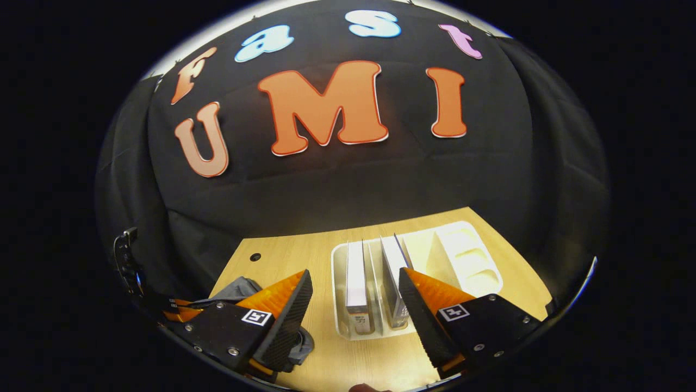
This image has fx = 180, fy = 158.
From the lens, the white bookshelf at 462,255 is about 30.7 cm away.
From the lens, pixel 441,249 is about 34.8 cm away.
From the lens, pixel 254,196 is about 59.0 cm away.
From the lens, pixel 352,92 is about 39.8 cm away.
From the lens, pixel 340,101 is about 41.1 cm away.
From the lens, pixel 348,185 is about 58.6 cm away.
